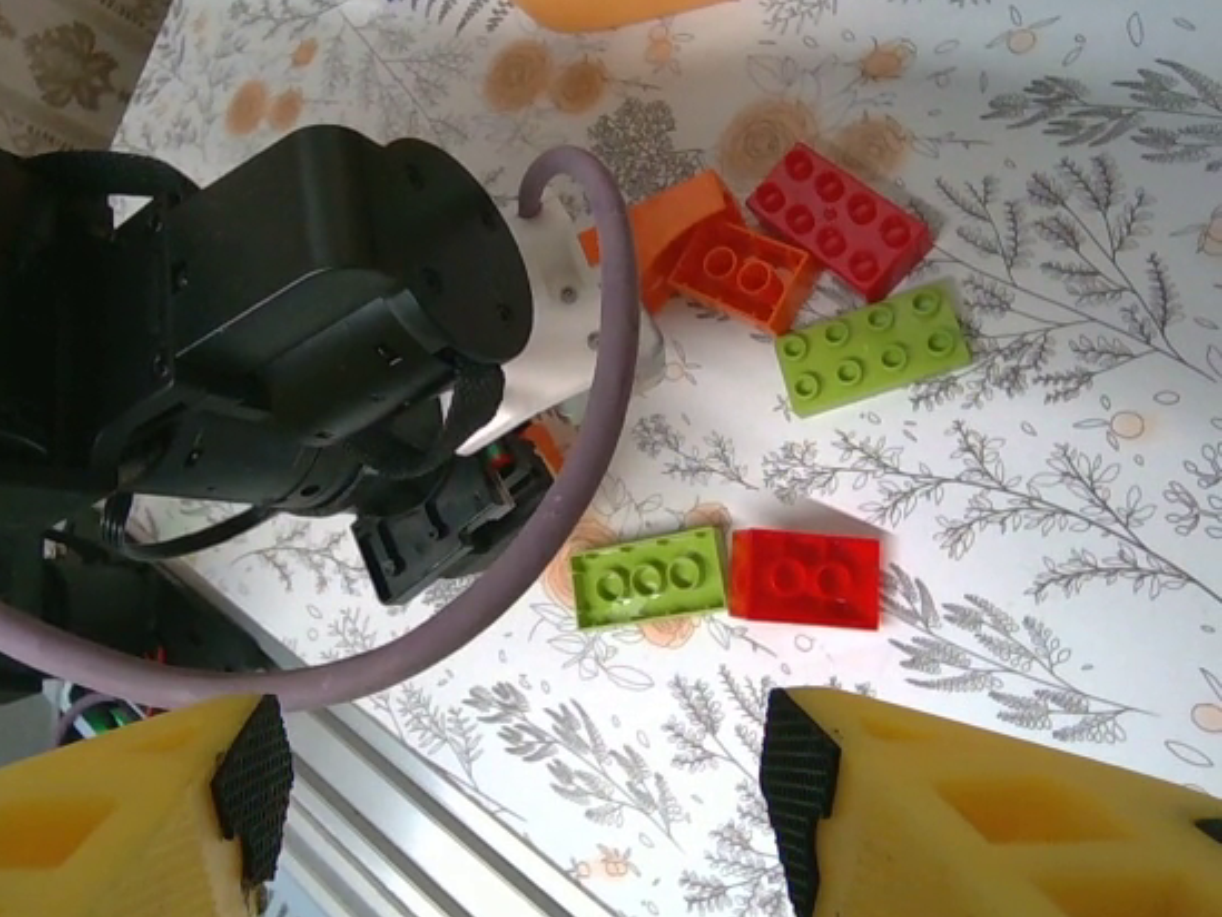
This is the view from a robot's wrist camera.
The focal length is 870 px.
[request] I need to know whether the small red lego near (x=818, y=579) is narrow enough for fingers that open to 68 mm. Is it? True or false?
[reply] True
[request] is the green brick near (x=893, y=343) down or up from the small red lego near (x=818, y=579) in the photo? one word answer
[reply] up
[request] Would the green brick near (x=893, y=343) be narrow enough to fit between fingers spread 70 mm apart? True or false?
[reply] True
